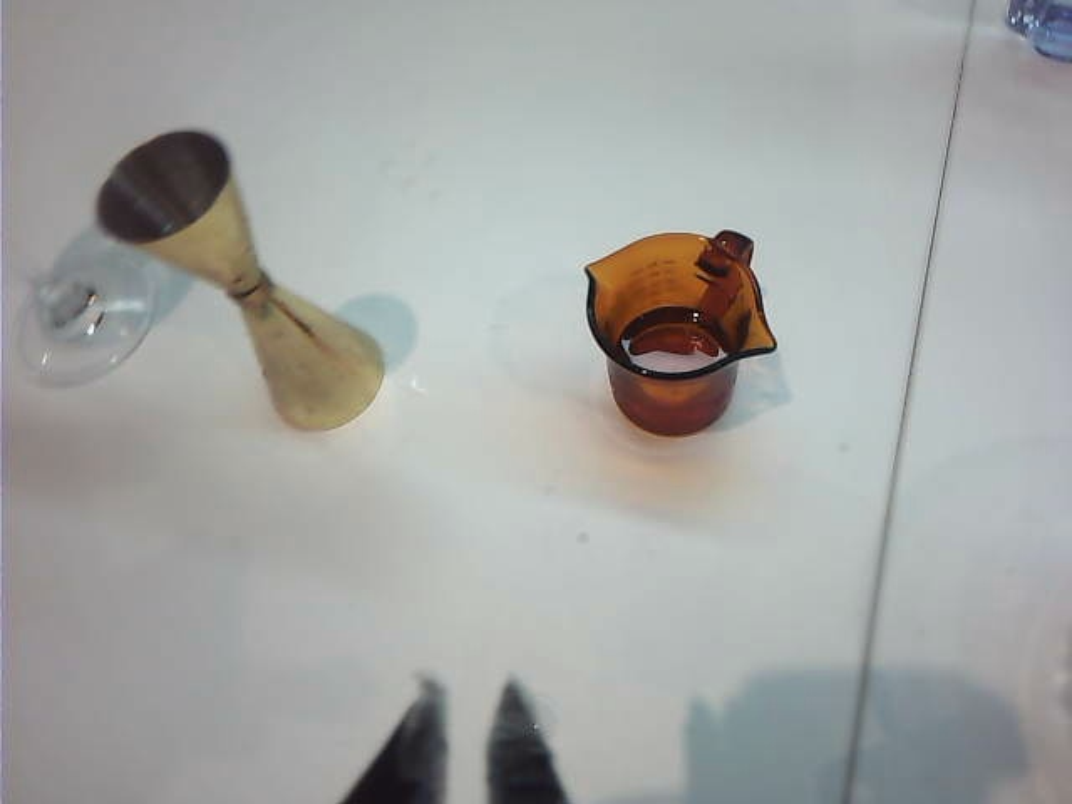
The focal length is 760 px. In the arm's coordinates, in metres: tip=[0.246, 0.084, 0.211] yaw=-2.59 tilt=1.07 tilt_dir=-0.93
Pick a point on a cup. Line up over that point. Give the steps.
Cup: pixel (672, 334)
Spot straight below the gripper: (604, 781)
Error right in the image ≈ 0.033 m
Error up in the image ≈ 0.162 m
Image right, in the arm's axes = (cos(yaw), sin(yaw)) = (cos(-2.59), sin(-2.59)) = (-0.852, -0.524)
Image up, in the arm's axes = (-sin(yaw), cos(yaw)) = (0.524, -0.852)
Move = error right · image right + error up · image up = 0.033 · (-0.852, -0.524) + 0.162 · (0.524, -0.852) = (0.057, -0.155) m
New position = tip + move = (0.246, 0.084) + (0.057, -0.155) = (0.303, -0.071) m
Distance to move = √(0.057² + (-0.155)²) = 0.165 m
Already lined up (within 0.02 m)? 0.165 ≥ 0.02, so no
